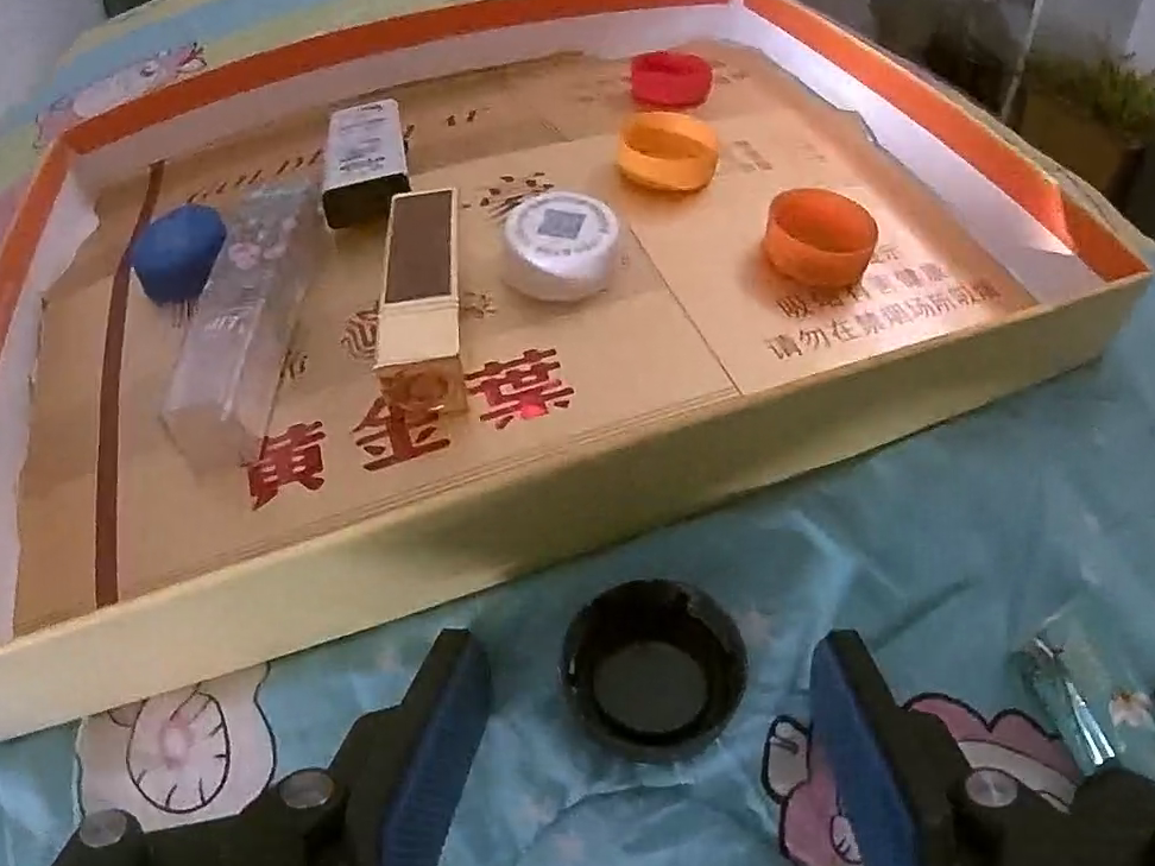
> Depth-wise, which is further back, the white cap at (560, 236) or the black bottle cap at (652, 655)?
white cap
> Tell me if the black bottle cap at (652, 655) would slide into a 2.8 inches opening without touching the sides.
Yes
> What width must the gripper clear to close on the white cap at (560, 236), in inches? Just the number.
1.0
